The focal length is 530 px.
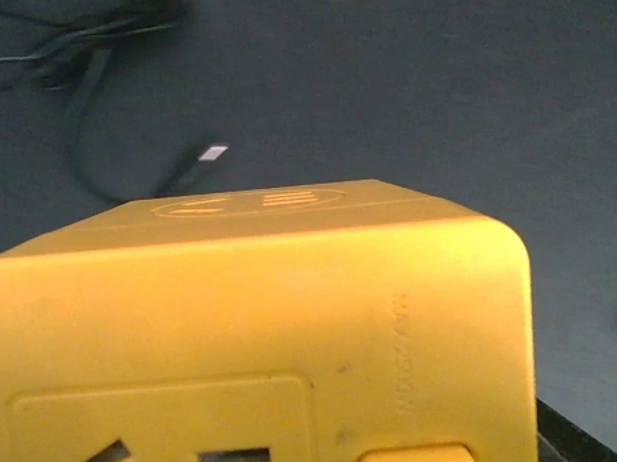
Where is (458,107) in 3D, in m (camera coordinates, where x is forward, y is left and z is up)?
(0.237, -0.066, 0.055)

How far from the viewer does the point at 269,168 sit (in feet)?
0.753

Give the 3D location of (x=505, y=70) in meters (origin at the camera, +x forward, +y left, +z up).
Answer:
(0.238, -0.087, 0.071)

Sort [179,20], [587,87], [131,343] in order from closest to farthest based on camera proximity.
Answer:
[131,343]
[179,20]
[587,87]

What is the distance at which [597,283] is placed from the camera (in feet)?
0.816

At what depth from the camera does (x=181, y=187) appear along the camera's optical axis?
0.226m

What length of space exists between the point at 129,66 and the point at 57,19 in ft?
0.122

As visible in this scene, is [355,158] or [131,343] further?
[355,158]

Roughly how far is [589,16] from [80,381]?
263 millimetres

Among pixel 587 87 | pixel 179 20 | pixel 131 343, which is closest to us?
pixel 131 343

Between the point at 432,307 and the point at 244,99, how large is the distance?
0.187m

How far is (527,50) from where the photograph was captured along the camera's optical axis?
238 millimetres

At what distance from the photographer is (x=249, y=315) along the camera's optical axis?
0.055 metres

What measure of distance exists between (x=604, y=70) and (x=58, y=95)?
241mm

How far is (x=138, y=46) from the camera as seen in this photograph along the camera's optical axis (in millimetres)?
220

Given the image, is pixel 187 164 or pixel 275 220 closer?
pixel 275 220

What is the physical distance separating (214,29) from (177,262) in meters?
0.194

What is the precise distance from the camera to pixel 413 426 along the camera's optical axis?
0.057 m

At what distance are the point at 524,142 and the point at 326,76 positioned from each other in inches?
3.65

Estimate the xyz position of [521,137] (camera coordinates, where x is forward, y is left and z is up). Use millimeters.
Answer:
(240, -94, 42)

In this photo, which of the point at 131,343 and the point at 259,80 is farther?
the point at 259,80

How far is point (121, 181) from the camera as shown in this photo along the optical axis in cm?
22.3

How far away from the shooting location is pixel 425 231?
5.6 centimetres
